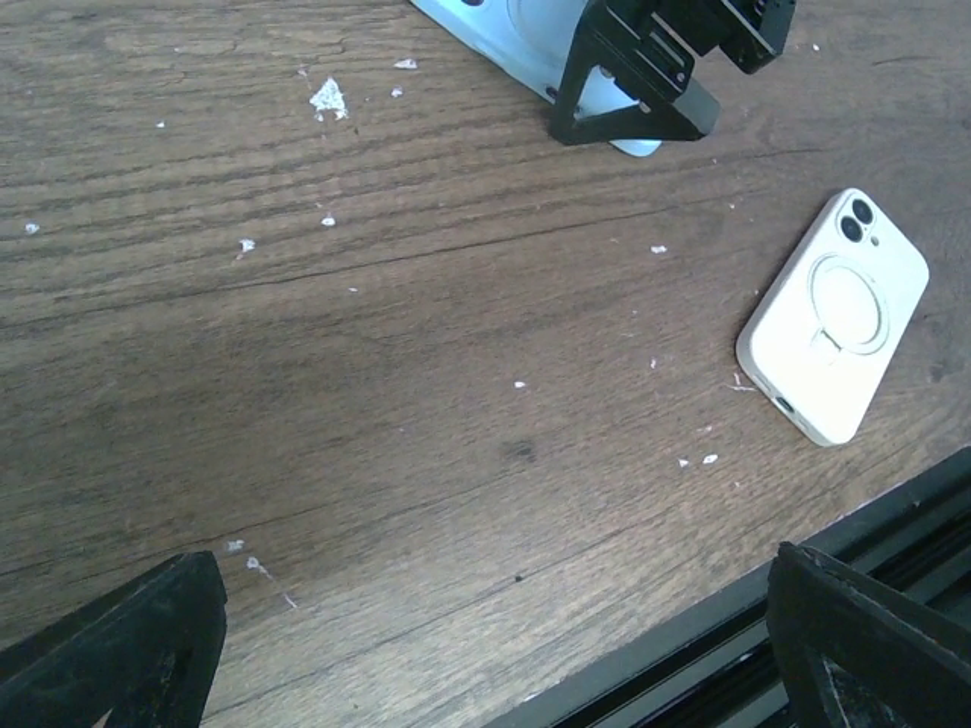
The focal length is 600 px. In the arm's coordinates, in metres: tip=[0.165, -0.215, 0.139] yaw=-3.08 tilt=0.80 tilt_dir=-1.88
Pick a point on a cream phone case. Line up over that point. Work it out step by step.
Cream phone case: pixel (817, 345)
Spot straight below the gripper: (369, 566)
Error right in the image: about 0.219 m
Error up in the image: about 0.104 m
Image right, in the arm's axes = (cos(yaw), sin(yaw)) = (cos(-3.08), sin(-3.08)) = (-0.998, -0.062)
Image up, in the arm's axes = (-sin(yaw), cos(yaw)) = (0.062, -0.998)
Move = error right * image right + error up * image up = 0.219 * (-0.998, -0.062) + 0.104 * (0.062, -0.998) = (-0.212, -0.117) m
Goal = tip + move = (0.165, -0.215) + (-0.212, -0.117) = (-0.047, -0.332) m
Length of the move = sqrt((-0.212)^2 + (-0.117)^2) = 0.242 m
Lined up already (within 0.02 m)? 0.242 >= 0.02, so no
